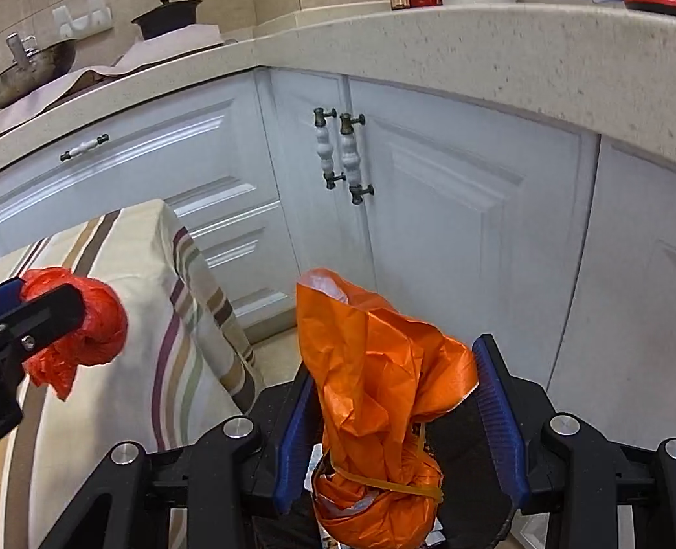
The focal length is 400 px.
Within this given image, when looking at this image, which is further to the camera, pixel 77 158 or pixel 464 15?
pixel 77 158

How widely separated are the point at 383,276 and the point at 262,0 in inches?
38.79

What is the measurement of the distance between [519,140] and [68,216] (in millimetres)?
861

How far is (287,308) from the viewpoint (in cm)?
109.6

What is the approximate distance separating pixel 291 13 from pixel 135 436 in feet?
3.078

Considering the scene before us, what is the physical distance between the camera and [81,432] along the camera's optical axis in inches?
8.13

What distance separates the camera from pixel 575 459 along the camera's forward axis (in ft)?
0.198

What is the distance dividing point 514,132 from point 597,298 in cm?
12.6

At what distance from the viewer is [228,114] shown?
2.534ft

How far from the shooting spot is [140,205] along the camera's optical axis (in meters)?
0.517

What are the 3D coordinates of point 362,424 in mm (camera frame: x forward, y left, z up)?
(88, -5, -35)

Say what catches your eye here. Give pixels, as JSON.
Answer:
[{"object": "rubber band", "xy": [388, 487]}]

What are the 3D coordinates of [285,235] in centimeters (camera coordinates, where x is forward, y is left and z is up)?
(98.0, 13.2, 9.6)

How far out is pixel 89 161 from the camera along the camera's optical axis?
686 mm

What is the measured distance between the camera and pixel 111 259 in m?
0.393

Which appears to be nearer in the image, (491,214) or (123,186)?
(491,214)

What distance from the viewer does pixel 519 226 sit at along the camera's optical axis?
27.1cm

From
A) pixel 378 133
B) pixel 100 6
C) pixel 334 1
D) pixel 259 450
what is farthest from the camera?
pixel 100 6
